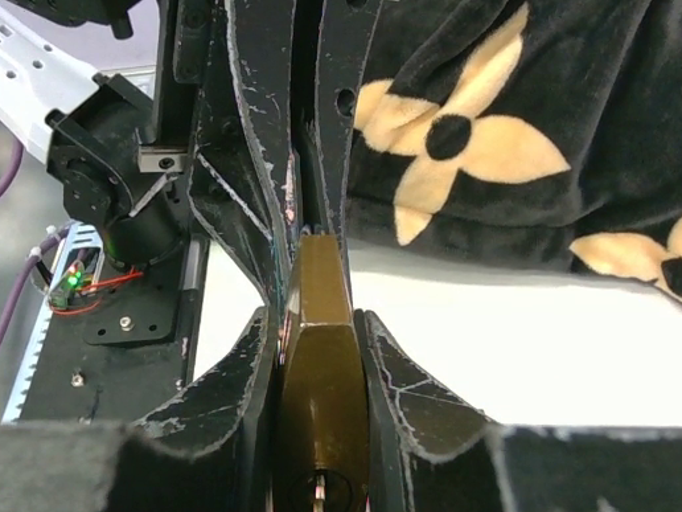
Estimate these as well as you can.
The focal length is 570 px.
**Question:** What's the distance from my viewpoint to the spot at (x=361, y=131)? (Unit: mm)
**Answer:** About 414mm.

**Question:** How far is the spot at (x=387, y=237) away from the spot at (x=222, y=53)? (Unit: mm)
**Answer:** About 273mm.

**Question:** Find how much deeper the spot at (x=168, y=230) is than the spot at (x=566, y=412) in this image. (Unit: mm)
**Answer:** About 86mm.

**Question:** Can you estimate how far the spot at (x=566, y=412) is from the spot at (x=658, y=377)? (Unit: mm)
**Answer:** About 71mm.

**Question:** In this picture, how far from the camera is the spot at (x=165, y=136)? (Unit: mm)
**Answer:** About 219mm.

